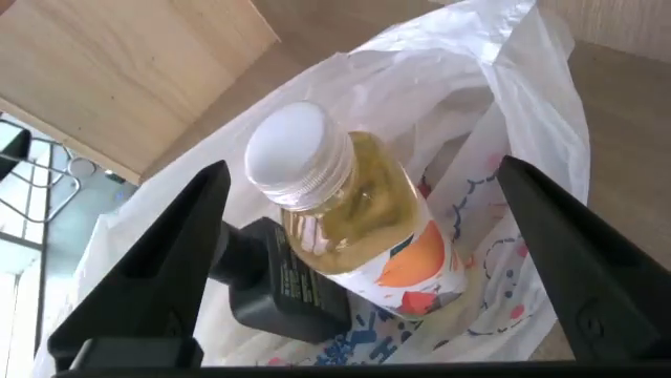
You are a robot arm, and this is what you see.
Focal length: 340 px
Prompt: does the point at (653, 206) sit further than 10 centimeters away from the lens
Write 1 for yes and 0 for no.
Response: 1

Prompt: What's the distance to the point at (229, 113) from the camera position in centimetres?
Response: about 51.7 centimeters

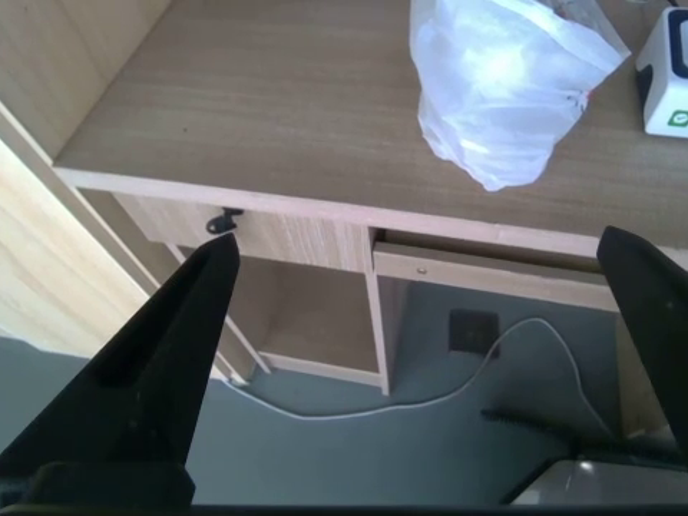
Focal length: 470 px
Prompt: does the point at (558, 161) sit further than 70 centimeters away from the lens
Write 1 for yes and 0 for no.
Response: 0

Prompt: What's the distance to the point at (638, 250) from the camera position in centimetres?
Response: about 10.4 centimeters

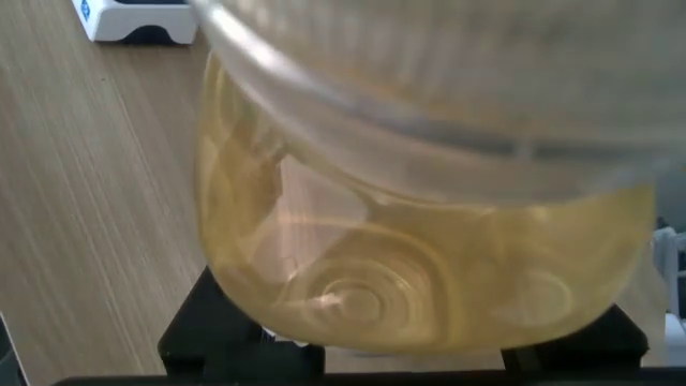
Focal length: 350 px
Prompt: does the point at (77, 47) sit further than 26 centimeters away from the lens
Write 1 for yes and 0 for no.
Response: 1

Prompt: What's the distance to the point at (46, 285) from the camera position in centimetres?
Response: about 27.4 centimeters

